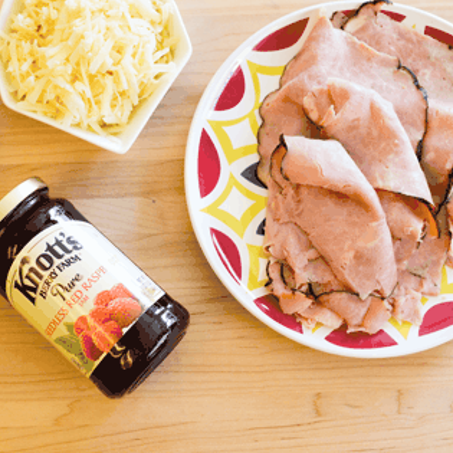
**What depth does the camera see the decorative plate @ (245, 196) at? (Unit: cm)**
~43 cm

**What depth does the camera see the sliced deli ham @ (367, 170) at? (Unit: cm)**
~40 cm

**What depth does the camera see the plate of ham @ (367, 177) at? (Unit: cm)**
~40 cm

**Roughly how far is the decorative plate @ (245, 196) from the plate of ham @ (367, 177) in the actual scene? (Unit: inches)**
~3 in

